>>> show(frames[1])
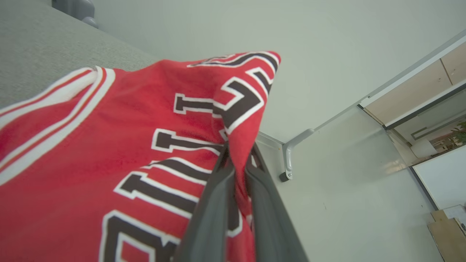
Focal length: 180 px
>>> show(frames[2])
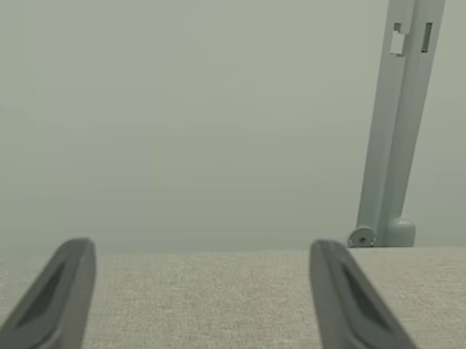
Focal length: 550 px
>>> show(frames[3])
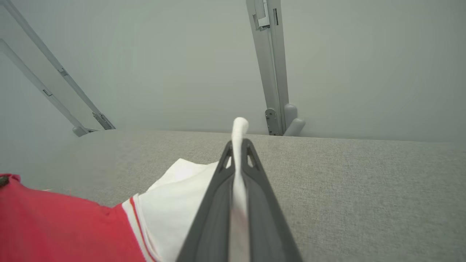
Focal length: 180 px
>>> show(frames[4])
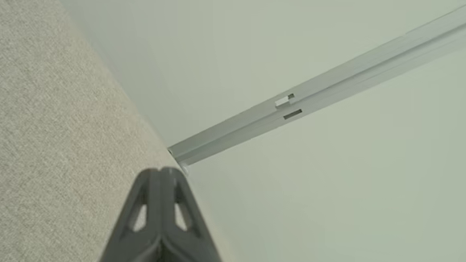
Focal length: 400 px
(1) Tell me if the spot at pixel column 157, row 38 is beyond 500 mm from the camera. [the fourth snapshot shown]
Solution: Yes.
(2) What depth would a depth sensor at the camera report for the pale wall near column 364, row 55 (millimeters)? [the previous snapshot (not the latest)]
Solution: About 403 mm.
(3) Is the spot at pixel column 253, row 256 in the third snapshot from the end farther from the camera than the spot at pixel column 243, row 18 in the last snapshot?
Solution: No.
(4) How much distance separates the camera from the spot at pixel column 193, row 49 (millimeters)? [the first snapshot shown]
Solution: About 591 mm.
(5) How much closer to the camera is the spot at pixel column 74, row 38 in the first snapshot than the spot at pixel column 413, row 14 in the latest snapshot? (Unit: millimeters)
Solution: 471 mm.
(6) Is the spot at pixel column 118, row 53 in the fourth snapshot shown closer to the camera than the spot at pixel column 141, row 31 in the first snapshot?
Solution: No.
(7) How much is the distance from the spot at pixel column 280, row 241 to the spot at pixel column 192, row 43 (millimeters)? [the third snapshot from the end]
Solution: About 291 mm.
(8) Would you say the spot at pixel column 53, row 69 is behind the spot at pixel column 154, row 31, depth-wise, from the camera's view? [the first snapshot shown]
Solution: No.
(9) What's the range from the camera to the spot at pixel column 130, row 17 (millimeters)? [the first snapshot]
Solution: About 521 mm.
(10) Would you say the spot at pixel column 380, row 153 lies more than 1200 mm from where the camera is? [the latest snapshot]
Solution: No.
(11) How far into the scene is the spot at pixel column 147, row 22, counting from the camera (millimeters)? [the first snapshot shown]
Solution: About 535 mm.
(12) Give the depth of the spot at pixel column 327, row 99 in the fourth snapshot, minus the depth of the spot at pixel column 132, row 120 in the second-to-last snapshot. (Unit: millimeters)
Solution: -174 mm.
